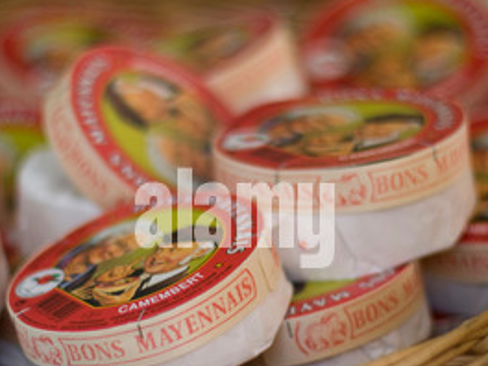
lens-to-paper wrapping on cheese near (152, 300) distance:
0.61 m
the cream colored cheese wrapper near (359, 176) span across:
0.11 m
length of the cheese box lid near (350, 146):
0.11 m
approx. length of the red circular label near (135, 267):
0.11 m
